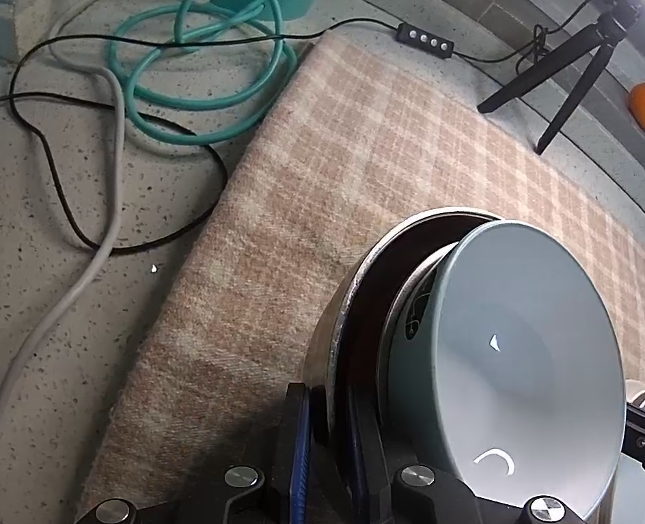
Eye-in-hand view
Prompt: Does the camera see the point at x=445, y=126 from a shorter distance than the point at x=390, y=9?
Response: yes

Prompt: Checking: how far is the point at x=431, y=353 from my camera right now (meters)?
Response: 0.100 meters

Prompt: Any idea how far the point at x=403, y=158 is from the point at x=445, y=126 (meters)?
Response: 0.069 meters

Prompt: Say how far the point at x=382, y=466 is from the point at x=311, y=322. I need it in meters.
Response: 0.135 meters

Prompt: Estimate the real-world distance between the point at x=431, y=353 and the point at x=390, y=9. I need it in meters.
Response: 0.455 meters

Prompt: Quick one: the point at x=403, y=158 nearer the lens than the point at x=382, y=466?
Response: no

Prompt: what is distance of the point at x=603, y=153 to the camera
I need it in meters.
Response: 0.476 meters

